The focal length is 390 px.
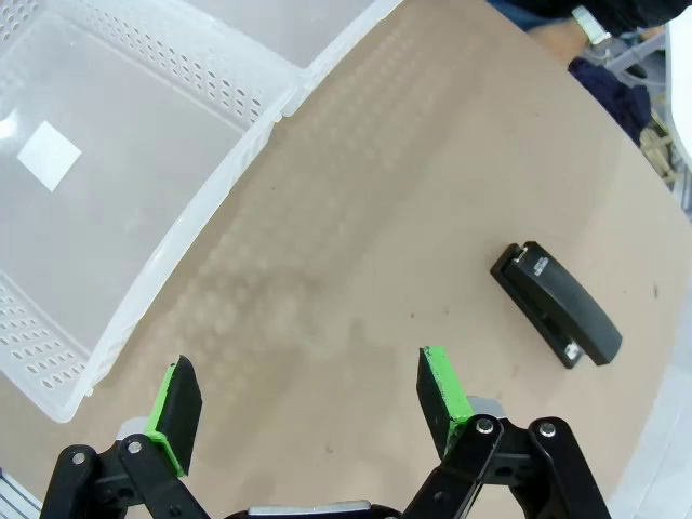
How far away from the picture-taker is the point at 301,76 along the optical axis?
0.19 metres

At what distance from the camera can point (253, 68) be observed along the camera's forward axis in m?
0.19

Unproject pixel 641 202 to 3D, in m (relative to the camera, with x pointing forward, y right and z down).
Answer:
(0.346, 0.328, -0.073)

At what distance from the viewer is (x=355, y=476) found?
0.24 metres

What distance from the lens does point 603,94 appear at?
0.93m

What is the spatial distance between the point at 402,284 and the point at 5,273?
28.2 centimetres

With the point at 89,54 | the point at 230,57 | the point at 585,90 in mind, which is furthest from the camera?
the point at 585,90

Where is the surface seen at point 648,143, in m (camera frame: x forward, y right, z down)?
(1.230, 1.254, -0.521)

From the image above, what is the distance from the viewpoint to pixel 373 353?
257mm

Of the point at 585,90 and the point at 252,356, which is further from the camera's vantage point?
the point at 585,90

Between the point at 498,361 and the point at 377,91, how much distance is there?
226 mm

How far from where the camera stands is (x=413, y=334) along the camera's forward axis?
0.869 ft

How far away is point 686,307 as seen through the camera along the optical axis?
1.165ft

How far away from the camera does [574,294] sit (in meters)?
0.25

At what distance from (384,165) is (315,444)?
0.20 meters

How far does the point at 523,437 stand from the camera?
0.10 meters

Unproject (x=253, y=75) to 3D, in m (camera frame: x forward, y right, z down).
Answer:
(0.197, -0.052, -0.108)

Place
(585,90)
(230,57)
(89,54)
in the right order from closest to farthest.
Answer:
(230,57) < (89,54) < (585,90)

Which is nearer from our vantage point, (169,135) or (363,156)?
(169,135)

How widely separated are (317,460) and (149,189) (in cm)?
20.9

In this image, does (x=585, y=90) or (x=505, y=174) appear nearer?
(x=505, y=174)

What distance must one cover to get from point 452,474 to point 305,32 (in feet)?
0.99

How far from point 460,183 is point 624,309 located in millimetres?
220
